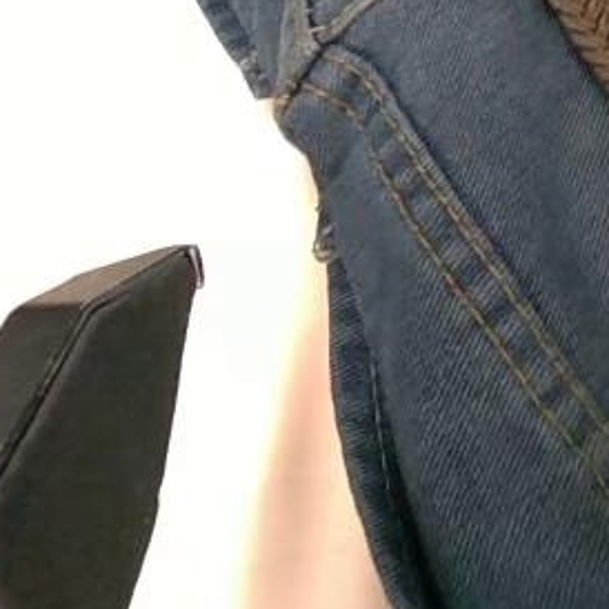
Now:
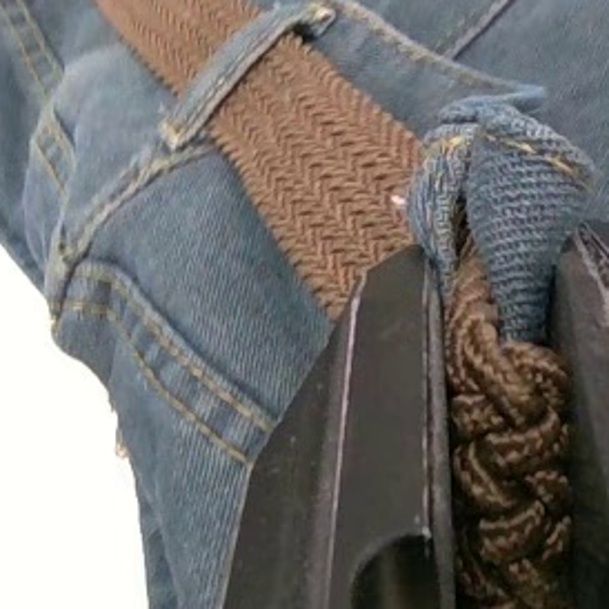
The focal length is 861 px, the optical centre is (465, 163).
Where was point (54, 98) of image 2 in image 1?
out of view
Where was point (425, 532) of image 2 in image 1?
on the gripper
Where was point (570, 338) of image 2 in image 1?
on the gripper
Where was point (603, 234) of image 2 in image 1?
on the gripper
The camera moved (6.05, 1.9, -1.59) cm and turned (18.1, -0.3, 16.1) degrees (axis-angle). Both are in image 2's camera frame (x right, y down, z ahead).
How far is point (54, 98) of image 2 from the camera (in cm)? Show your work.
Same point in image 1: out of view, so can't triangulate
Depth ≈ 24.7 cm
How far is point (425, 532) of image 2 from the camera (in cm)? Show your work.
Same point in image 1: it moves with the camera, so can't triangulate
Depth ≈ 5.7 cm
